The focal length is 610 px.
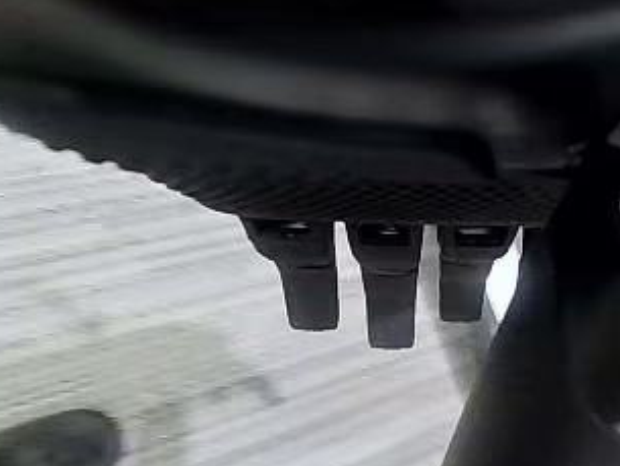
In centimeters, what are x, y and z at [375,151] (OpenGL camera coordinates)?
(0.7, 0.8, -6.7)

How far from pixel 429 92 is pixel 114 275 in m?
0.598

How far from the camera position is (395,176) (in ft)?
0.242

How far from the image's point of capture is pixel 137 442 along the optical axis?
0.586 meters

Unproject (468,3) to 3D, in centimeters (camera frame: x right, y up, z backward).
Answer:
(1.3, 1.8, -5.1)

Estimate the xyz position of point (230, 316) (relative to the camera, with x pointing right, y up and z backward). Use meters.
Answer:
(-0.076, -0.084, -0.639)

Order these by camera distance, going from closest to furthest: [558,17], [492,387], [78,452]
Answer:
1. [558,17]
2. [492,387]
3. [78,452]

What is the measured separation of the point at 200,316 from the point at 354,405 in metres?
0.177

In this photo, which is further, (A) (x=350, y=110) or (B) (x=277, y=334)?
(B) (x=277, y=334)

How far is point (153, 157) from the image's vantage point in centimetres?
7.4

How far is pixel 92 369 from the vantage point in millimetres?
596

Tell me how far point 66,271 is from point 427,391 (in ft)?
1.206

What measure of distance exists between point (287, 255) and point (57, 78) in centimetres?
9.2

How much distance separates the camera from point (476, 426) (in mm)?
75

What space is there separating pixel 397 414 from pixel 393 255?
54.5 centimetres

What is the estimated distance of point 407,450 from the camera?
2.101ft

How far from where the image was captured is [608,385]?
0.186ft

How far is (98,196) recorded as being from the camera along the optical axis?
2.109 ft

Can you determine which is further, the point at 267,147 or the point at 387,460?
the point at 387,460

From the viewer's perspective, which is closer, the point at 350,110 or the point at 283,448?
the point at 350,110

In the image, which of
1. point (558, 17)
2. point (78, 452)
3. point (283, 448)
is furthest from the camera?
point (283, 448)

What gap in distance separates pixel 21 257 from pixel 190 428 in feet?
0.670

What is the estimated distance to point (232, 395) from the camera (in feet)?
2.022
